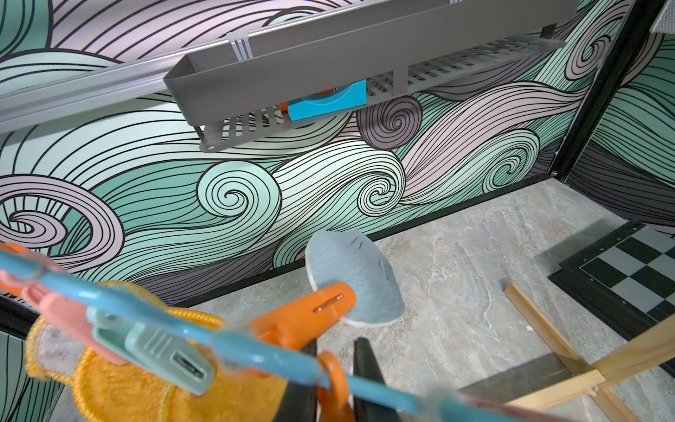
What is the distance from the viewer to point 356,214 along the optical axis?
540 millimetres

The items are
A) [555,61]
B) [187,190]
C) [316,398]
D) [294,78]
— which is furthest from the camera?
[555,61]

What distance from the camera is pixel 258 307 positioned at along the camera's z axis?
474 mm

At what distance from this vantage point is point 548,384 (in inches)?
12.65

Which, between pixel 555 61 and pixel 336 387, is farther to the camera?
pixel 555 61

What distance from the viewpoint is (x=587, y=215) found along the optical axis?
49.5cm

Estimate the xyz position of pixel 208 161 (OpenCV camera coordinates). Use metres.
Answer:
(-0.202, -0.081, 0.383)

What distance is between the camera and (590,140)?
54.2 centimetres

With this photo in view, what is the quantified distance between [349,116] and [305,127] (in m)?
0.078

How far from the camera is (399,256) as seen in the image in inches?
19.86

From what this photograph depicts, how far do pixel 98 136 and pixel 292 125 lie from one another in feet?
0.949

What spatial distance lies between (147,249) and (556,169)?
95.9 centimetres

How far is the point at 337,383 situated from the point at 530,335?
44.6 centimetres

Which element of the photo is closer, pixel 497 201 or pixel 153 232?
pixel 153 232

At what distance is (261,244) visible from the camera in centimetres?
51.3

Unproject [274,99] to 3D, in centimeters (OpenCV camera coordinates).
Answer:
(-5.1, -9.3, 20.4)

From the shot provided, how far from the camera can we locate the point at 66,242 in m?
0.387
